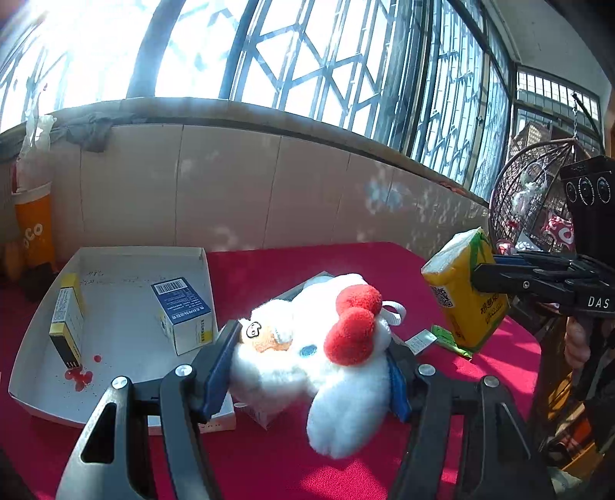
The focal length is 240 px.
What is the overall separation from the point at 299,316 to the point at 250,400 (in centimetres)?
4.4

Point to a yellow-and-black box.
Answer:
[67,327]

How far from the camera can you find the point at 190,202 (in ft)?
1.312

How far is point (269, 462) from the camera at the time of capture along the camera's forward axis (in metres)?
0.150

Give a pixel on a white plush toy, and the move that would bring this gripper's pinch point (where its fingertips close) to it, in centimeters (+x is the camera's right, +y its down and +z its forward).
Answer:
(308, 358), offset (0.2, 0.5, -4.0)

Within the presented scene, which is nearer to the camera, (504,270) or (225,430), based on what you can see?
(504,270)

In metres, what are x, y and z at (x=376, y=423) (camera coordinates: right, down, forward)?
(0.028, 0.063, 0.073)

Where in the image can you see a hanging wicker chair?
(531,208)

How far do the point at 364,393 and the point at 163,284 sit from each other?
0.268 m

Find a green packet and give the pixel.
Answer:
(448,339)

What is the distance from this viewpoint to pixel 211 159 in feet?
1.261

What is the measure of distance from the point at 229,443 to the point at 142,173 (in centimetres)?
41.7

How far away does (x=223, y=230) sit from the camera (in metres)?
0.465

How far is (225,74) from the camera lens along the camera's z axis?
0.427 m

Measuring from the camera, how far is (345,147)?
1.891 ft

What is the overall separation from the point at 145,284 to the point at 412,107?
3.262 ft

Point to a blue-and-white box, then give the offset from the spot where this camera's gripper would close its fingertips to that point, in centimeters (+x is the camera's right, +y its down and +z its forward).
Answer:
(185,315), offset (-12.6, 2.3, 9.2)

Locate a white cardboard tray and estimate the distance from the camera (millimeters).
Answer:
[115, 331], 221 millimeters

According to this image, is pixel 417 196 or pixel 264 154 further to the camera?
pixel 417 196

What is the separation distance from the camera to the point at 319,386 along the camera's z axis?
8.2 cm

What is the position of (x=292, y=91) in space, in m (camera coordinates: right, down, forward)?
(-0.037, -0.520, 0.593)

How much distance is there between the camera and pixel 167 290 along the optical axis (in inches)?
9.77
